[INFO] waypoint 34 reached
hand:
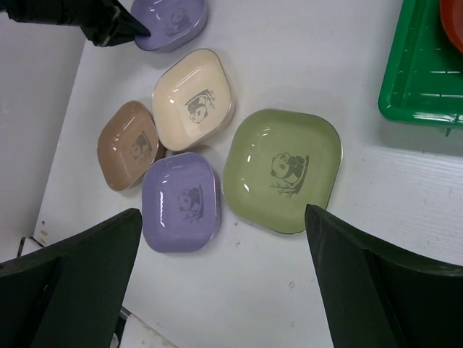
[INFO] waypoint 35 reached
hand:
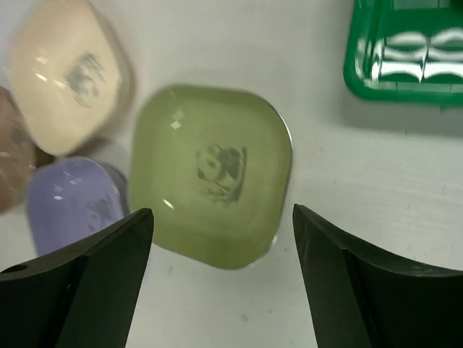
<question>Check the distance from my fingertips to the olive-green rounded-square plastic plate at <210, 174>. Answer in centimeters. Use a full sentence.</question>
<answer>The olive-green rounded-square plastic plate at <210, 174> lies roughly 11.9 cm from the fingertips.</answer>
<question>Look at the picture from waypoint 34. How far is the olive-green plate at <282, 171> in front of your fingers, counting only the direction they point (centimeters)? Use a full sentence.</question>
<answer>The fingertips would draw level with the olive-green plate at <282, 171> after a forward move of 16.4 cm.</answer>
